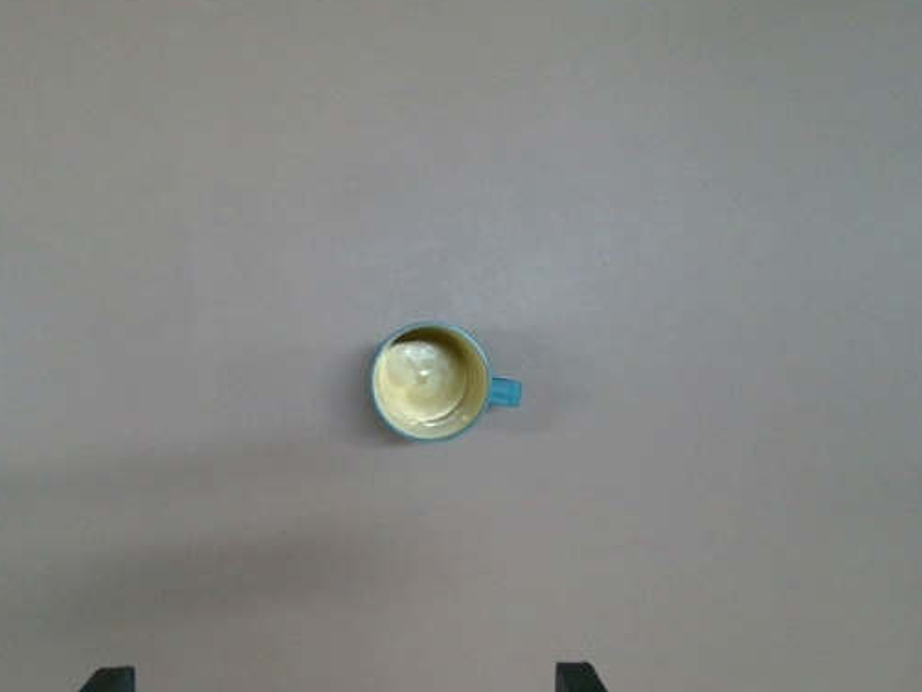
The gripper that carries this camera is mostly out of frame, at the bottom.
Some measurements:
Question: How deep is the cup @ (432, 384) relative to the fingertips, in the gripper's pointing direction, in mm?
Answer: 416 millimetres or so.

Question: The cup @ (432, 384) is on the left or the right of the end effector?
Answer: It's right for the cup @ (432, 384).

